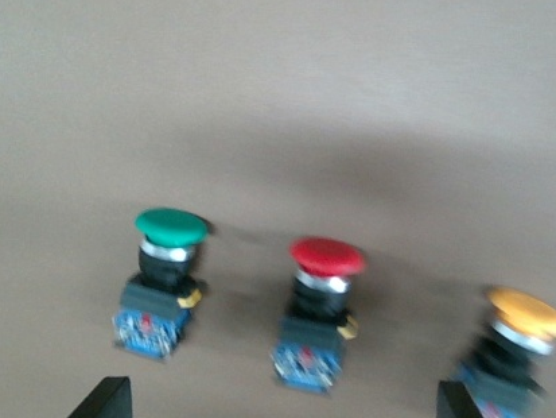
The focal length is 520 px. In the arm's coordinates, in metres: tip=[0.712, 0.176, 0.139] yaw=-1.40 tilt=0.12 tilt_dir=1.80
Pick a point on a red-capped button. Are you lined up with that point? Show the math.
Red-capped button: at (322, 256)
Going straight down, the gripper lands at: (326, 292)
Error right in the image: about -0.002 m
Error up in the image: about 0.020 m
Image right, in the arm's axes = (cos(yaw), sin(yaw)) = (cos(-1.40), sin(-1.40)) = (0.170, -0.985)
Image up, in the arm's axes = (-sin(yaw), cos(yaw)) = (0.985, 0.170)
Move = error right * image right + error up * image up = -0.002 * (0.170, -0.985) + 0.020 * (0.985, 0.170) = (0.019, 0.005) m
New position = tip + move = (0.712, 0.176) + (0.019, 0.005) = (0.731, 0.181) m
Distance to move = sqrt(0.019^2 + 0.005^2) = 0.01965 m
Lined up (within 0.02 m)? 0.01965 < 0.02, so yes
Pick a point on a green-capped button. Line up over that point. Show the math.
Green-capped button: at (168, 228)
Going straight down, the gripper lands at: (326, 292)
Error right in the image: about -0.083 m
Error up in the image: about 0.035 m
Image right, in the arm's axes = (cos(yaw), sin(yaw)) = (cos(-1.40), sin(-1.40)) = (0.170, -0.985)
Image up, in the arm's axes = (-sin(yaw), cos(yaw)) = (0.985, 0.170)
Move = error right * image right + error up * image up = -0.083 * (0.170, -0.985) + 0.035 * (0.985, 0.170) = (0.020, 0.088) m
New position = tip + move = (0.712, 0.176) + (0.020, 0.088) = (0.732, 0.264) m
Distance to move = sqrt(0.020^2 + 0.088^2) = 0.090 m
Lined up already (within 0.02 m)? 0.090 >= 0.02, so no
